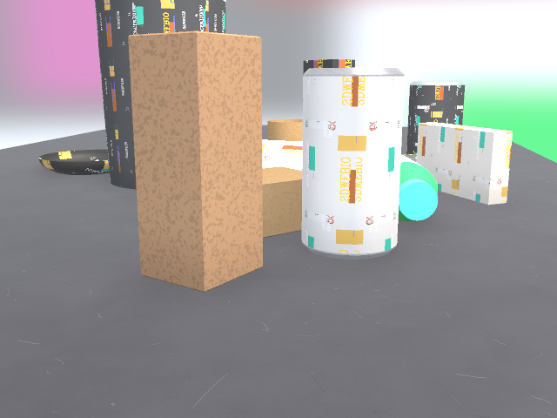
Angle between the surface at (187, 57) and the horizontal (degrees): 90
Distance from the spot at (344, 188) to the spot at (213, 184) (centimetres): 9.2
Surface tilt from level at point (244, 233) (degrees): 90
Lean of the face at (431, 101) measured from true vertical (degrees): 0
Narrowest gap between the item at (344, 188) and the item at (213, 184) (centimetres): 4.1
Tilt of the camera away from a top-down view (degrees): 77
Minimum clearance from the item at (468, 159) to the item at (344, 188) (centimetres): 16.6
